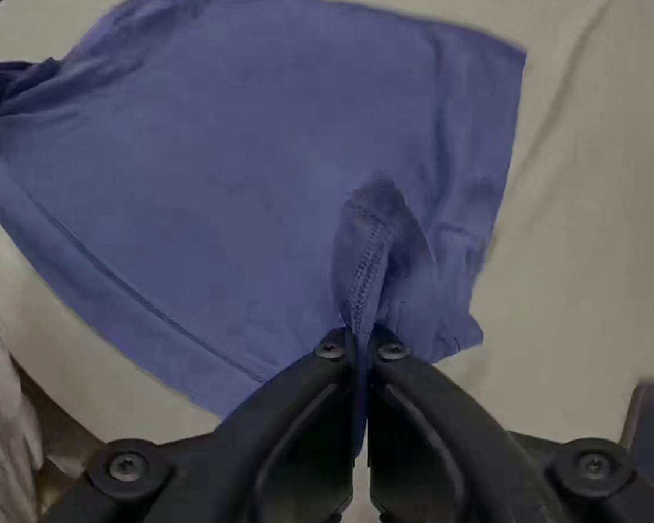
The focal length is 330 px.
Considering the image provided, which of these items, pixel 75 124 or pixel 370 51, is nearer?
pixel 75 124

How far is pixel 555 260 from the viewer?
221 mm

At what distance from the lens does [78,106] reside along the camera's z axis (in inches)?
7.97

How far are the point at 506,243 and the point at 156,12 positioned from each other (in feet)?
1.202

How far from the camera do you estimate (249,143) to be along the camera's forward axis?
0.835 feet

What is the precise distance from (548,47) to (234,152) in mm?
365

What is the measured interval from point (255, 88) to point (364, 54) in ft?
0.355

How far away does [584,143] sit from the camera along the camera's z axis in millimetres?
231

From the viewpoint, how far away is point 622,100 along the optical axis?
9.43 inches

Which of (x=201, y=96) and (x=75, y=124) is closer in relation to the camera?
(x=75, y=124)

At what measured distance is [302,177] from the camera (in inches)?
9.71

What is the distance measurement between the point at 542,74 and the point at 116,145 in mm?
419

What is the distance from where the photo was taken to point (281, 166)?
25.0 centimetres

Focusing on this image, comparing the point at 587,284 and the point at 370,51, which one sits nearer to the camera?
the point at 587,284

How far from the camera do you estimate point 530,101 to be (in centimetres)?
24.5

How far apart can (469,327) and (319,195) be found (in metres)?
0.148

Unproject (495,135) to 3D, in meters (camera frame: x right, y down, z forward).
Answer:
(0.143, -0.102, 0.239)

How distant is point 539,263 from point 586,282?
48mm

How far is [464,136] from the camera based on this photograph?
238 millimetres

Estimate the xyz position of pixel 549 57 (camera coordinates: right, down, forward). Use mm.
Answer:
(248, -216, 258)

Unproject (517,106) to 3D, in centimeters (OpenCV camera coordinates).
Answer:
(17.5, -13.6, 24.3)
